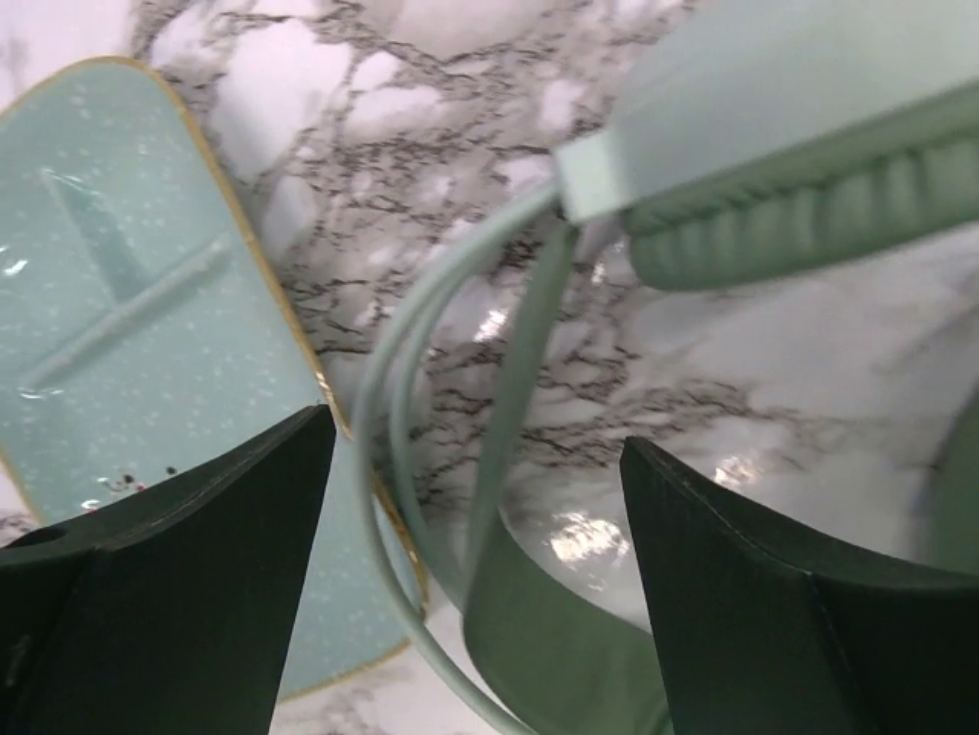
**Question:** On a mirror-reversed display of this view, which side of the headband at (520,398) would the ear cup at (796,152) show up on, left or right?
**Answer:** left

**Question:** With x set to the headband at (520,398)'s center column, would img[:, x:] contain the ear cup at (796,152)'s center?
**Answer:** yes

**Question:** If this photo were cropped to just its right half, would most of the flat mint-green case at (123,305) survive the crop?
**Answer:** no

